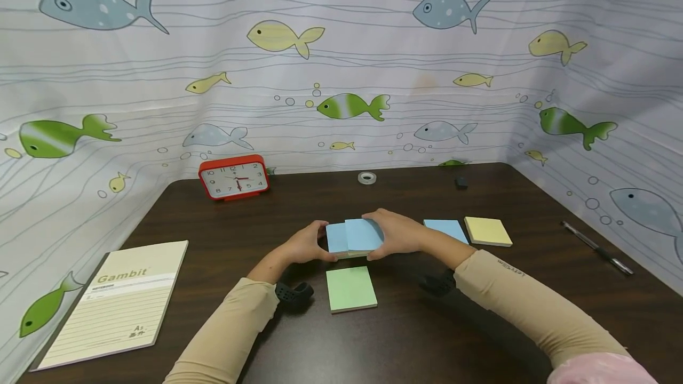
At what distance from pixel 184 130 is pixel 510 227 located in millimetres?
762

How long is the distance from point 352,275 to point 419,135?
0.455 metres

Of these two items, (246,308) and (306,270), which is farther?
(306,270)

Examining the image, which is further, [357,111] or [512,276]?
[357,111]

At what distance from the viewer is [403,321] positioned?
0.386 metres

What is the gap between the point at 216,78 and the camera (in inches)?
19.96

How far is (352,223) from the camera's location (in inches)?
17.95

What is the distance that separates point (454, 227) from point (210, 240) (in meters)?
0.517

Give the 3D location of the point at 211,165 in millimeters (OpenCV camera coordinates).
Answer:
(-313, -68, 575)

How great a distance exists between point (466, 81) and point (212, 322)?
70.8 cm

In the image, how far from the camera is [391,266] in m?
0.459

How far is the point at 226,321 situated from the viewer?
31.5cm

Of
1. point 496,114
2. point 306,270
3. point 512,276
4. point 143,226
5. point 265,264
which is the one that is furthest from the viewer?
point 496,114

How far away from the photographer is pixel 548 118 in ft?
2.015

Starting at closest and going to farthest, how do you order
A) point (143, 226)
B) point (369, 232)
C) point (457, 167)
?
point (369, 232) < point (143, 226) < point (457, 167)

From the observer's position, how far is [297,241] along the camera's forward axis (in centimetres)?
42.7

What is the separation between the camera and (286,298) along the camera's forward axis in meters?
0.371

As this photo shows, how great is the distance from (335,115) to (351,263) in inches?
14.95

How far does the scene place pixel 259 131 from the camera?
1.964ft

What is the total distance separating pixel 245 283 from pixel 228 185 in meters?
0.332

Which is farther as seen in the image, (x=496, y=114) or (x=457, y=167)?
(x=457, y=167)

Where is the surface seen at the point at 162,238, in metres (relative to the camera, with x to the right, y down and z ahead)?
(-0.380, 0.108, 0.512)

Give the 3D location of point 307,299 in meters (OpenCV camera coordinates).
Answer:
(-0.062, 0.190, 0.393)
